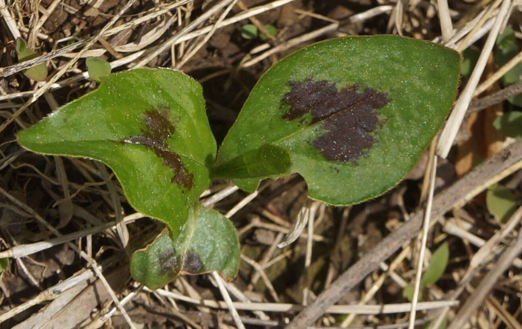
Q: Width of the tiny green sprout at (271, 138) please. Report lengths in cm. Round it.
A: 4 cm.
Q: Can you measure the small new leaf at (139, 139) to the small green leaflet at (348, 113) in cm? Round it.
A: 4 cm.
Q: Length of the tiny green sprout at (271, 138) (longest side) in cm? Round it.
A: 8 cm.
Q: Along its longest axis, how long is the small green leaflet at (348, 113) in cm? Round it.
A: 5 cm.
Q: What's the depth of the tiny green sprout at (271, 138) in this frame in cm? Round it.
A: 16 cm.
